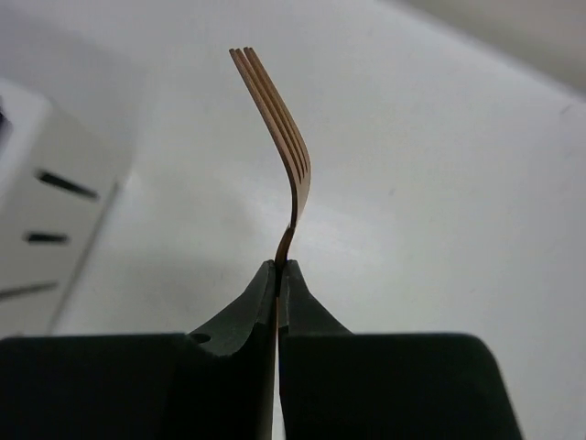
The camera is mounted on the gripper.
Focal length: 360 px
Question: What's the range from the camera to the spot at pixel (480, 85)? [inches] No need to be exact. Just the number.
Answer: 14

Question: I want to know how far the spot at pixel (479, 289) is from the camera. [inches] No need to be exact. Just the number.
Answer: 13

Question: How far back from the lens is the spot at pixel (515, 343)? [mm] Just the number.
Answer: 342

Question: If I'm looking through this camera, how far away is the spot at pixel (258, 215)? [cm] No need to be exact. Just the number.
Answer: 30

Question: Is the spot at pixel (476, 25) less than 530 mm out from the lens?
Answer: yes

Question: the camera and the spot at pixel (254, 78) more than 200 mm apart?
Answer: no

